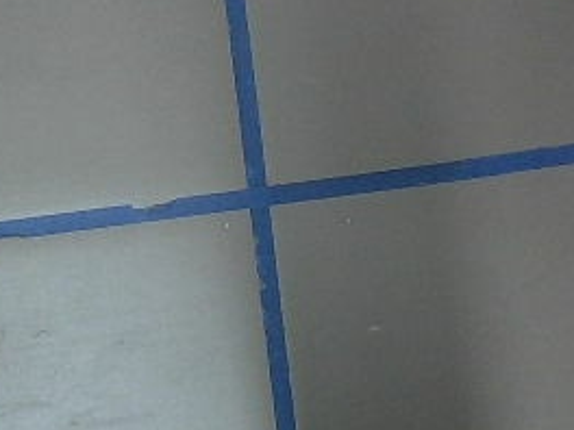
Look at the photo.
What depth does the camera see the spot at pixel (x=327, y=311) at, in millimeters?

513 millimeters.

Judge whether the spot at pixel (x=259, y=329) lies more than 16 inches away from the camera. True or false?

True.

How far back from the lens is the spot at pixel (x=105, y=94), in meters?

0.499 meters.

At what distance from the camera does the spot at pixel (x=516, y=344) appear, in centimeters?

52.1 centimeters.

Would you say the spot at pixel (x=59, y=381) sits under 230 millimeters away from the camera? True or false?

False.

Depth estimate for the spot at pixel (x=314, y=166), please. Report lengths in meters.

0.508 meters.

